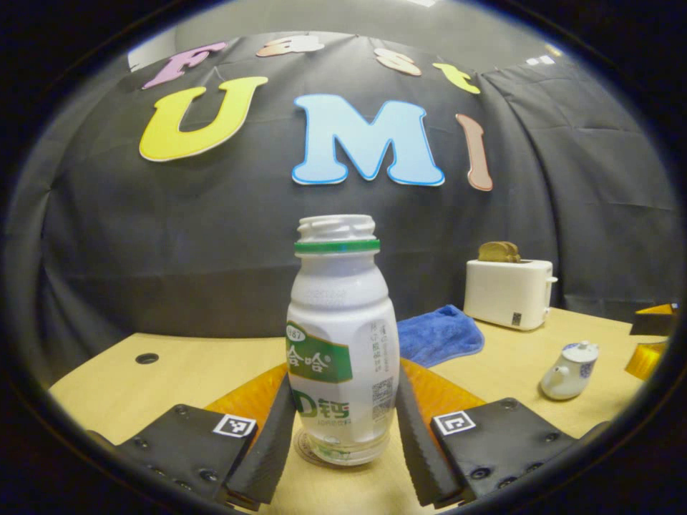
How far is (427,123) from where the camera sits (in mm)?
533

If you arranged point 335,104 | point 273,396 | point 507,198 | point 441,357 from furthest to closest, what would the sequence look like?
point 507,198, point 335,104, point 441,357, point 273,396

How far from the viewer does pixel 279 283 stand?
17.50 inches

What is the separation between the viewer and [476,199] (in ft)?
1.914

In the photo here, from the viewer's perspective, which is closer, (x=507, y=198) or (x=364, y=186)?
(x=364, y=186)

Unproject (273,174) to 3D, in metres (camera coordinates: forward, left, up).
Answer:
(0.428, 0.146, 0.197)

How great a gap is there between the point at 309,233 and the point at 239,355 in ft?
1.244

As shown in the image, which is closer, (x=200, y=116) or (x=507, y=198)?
(x=200, y=116)

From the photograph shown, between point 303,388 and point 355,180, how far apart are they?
18.45 inches

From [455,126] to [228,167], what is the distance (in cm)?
69.9

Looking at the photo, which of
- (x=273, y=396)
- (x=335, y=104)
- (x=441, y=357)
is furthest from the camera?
(x=335, y=104)

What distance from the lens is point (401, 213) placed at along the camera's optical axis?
1.656 ft

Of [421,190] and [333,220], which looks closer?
[333,220]

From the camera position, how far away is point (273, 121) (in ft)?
1.383

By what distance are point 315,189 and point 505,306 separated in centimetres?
50.6

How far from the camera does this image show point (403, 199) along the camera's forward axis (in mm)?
506

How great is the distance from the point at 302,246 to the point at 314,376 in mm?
67

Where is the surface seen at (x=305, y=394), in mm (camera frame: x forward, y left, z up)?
(92, 18, -77)

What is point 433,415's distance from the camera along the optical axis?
0.066 meters

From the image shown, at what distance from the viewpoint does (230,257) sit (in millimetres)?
413

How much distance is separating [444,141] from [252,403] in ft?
2.460

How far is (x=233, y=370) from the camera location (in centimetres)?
29.4

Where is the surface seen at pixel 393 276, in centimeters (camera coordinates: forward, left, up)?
(50.6, -11.6, -4.9)
